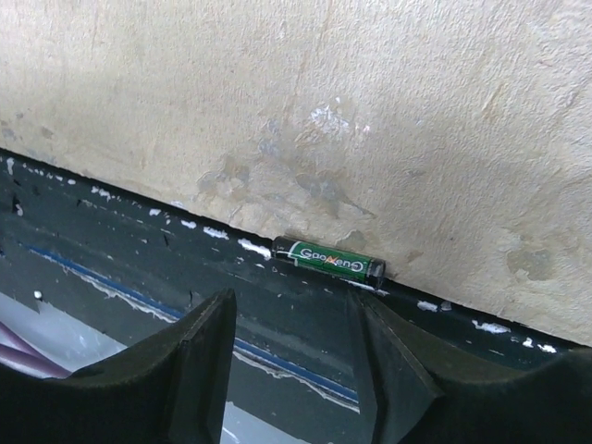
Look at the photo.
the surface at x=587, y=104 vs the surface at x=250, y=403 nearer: surface at x=587, y=104
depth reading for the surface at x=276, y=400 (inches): 8.0
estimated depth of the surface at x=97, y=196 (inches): 8.0
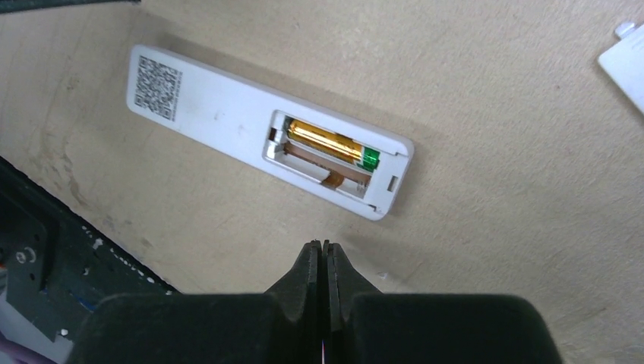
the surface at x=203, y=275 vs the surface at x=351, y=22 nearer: surface at x=351, y=22
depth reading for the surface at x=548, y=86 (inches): 4.9
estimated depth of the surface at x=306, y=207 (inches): 6.8
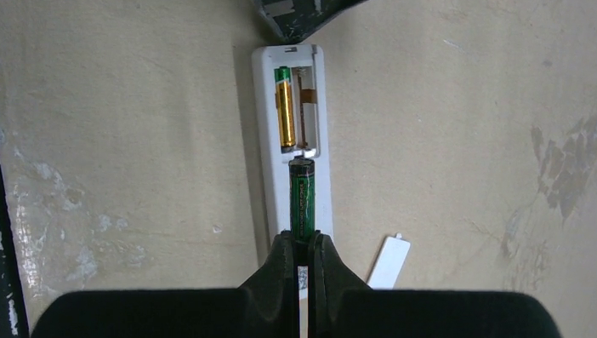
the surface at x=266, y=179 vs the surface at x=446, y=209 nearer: surface at x=266, y=179
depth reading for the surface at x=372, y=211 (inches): 10.2
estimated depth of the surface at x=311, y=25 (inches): 7.2
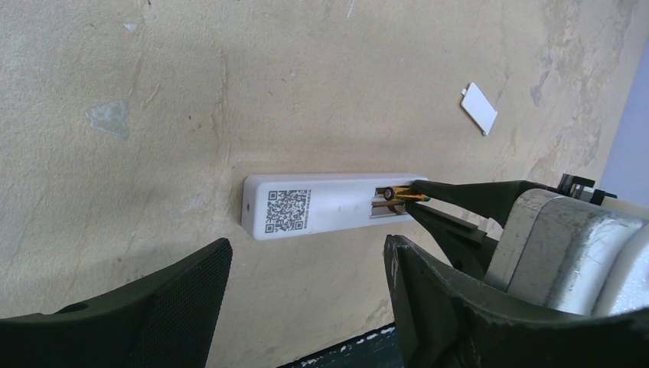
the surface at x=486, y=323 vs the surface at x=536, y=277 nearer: surface at x=486, y=323
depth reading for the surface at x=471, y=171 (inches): 13.3
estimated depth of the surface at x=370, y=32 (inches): 8.7
